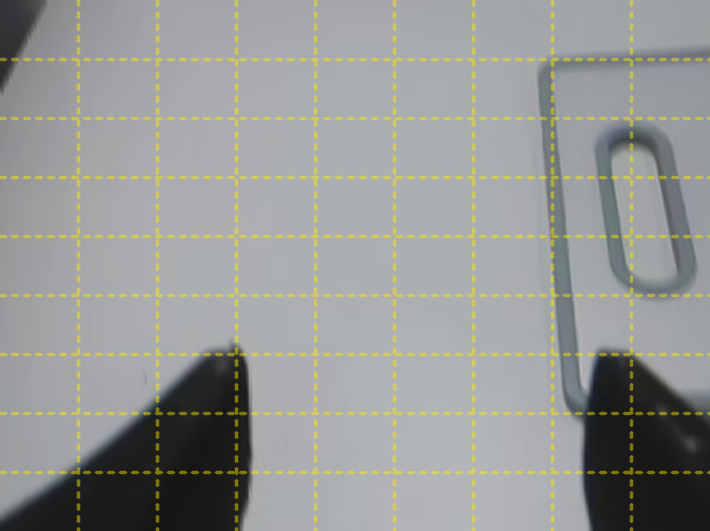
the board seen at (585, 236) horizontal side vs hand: Right.
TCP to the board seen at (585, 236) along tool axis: 292 millimeters.
